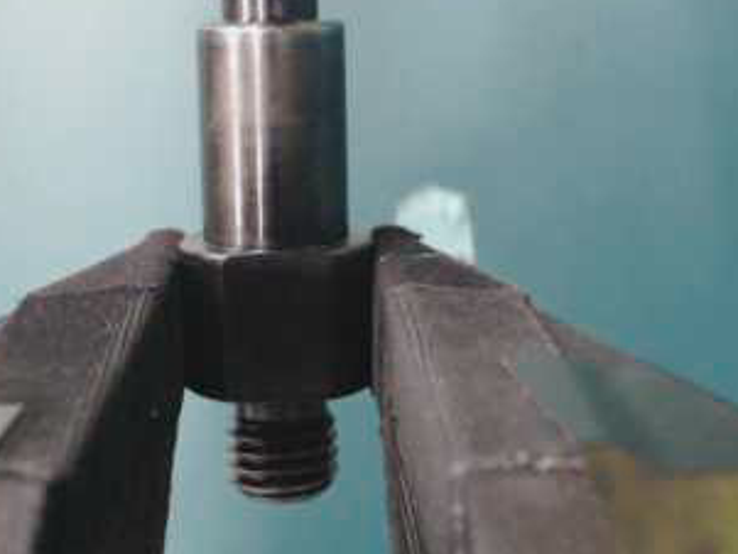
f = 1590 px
the point at column 55, row 101 depth from viewpoint = 0.258 m
the point at column 440, row 128 observed depth = 0.253 m
more distant: the point at column 283, row 189 or the point at column 452, row 128 = the point at column 452, row 128
the point at column 47, row 376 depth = 0.101 m
camera-to-point at column 82, row 368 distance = 0.103 m
camera range to the point at column 631, row 324 = 0.243 m
